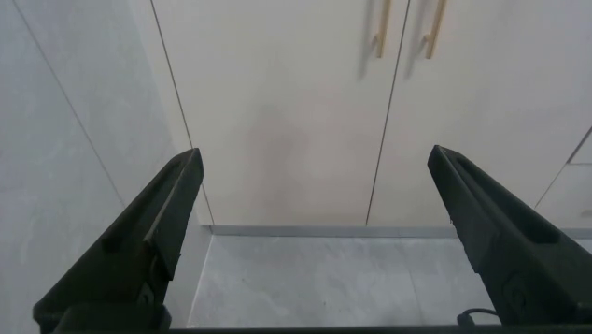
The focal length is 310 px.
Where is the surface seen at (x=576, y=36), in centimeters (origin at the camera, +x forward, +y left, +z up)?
(45.7, -42.1, 19.5)

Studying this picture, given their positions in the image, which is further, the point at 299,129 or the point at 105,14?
the point at 299,129

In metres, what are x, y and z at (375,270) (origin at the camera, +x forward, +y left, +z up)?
(0.828, -0.218, -0.285)

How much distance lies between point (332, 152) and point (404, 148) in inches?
5.43

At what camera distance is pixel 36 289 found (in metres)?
0.319

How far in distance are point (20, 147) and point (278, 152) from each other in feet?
1.245

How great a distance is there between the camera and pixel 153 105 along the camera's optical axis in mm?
511

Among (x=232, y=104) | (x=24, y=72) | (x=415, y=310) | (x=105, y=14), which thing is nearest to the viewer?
(x=24, y=72)

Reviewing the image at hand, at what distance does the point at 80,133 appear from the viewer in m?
0.369

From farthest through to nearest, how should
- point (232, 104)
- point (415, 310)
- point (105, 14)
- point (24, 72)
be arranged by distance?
point (415, 310), point (232, 104), point (105, 14), point (24, 72)

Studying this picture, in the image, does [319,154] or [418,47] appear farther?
[319,154]

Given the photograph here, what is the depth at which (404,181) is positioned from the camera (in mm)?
641

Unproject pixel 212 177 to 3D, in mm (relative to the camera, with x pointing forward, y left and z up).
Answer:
(637, 176, -22)

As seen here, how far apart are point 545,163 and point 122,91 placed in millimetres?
785

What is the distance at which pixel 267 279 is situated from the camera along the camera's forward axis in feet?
2.657

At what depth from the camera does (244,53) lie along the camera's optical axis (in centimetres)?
47.1

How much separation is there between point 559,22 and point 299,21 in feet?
1.251

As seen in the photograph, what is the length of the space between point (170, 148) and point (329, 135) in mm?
301

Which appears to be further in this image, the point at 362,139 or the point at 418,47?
the point at 362,139

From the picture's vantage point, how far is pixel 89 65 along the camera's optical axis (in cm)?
37.9

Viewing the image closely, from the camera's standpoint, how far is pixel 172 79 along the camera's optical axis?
19.77 inches

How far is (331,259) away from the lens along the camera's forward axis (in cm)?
85.5

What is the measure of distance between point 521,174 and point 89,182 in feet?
2.548
